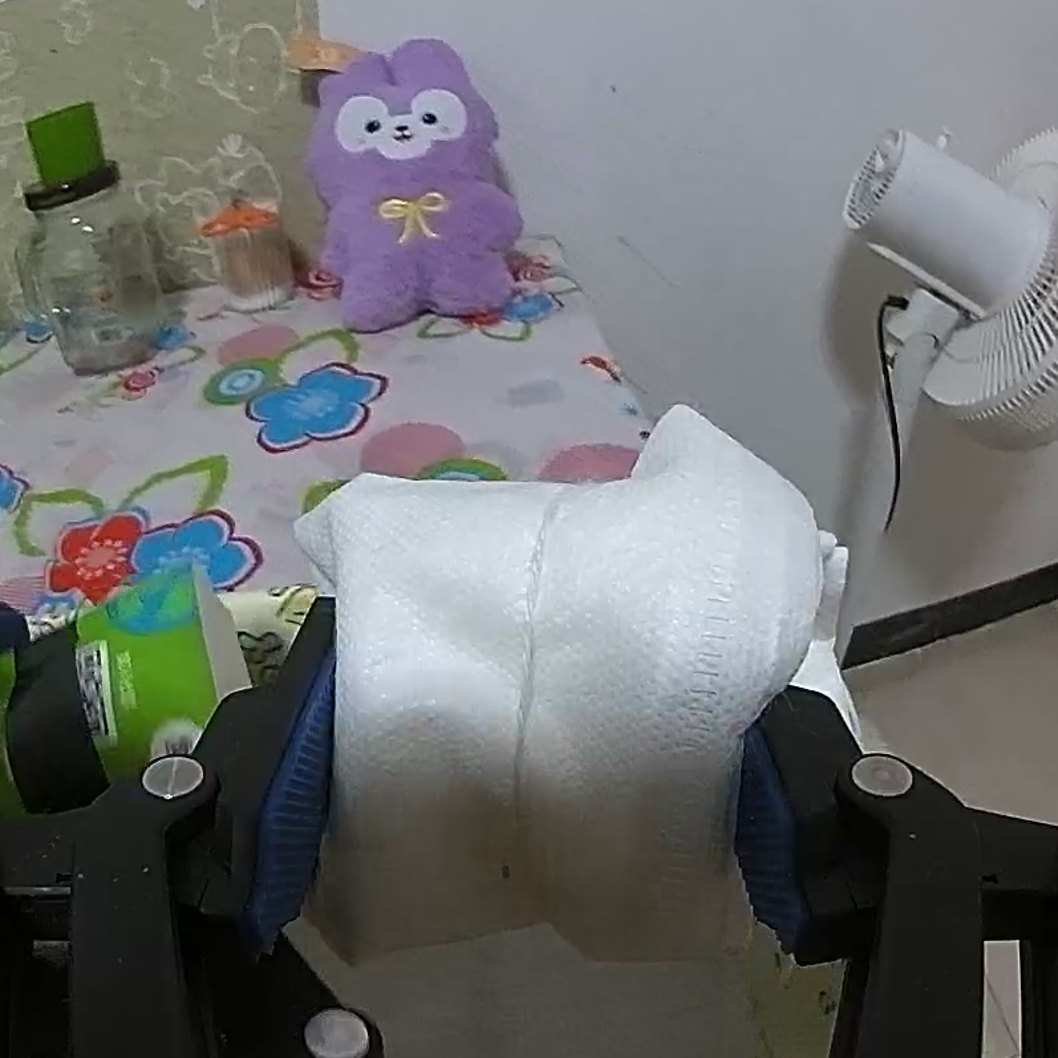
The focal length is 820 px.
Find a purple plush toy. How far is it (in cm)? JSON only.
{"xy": [425, 225], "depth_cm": 52.4}
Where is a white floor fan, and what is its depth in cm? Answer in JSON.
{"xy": [1045, 262], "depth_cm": 53.1}
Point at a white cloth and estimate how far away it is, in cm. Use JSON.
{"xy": [558, 668], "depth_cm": 9.2}
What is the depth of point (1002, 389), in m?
0.545
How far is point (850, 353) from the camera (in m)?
0.805
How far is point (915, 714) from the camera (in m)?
1.034
